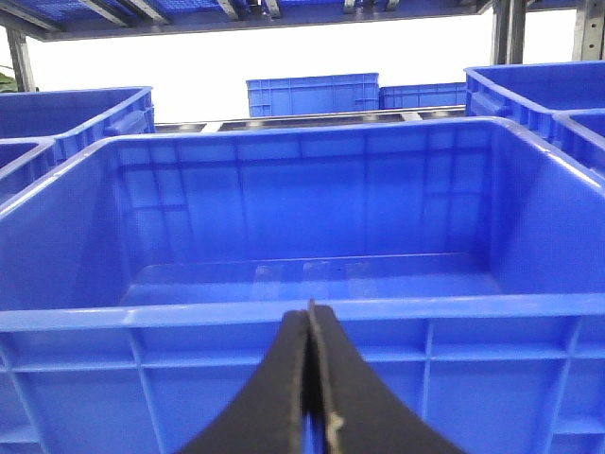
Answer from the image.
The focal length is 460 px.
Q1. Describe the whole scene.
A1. A large, empty blue bin fills most of the view, with a dark pointed gripper reaching in from the bottom edge. More blue bins sit to the sides and behind it, with metal posts and a shelf-like structure above. The background between them is bright white.

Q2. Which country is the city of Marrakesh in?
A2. Morocco

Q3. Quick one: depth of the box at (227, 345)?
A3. ~22.0 centimetres

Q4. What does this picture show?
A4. It shows an empty blue plastic bin seen from a gripper camera, with more blue bins around it.

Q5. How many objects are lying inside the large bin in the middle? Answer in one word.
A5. Zero

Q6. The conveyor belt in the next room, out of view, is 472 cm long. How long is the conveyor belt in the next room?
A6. 472 cm

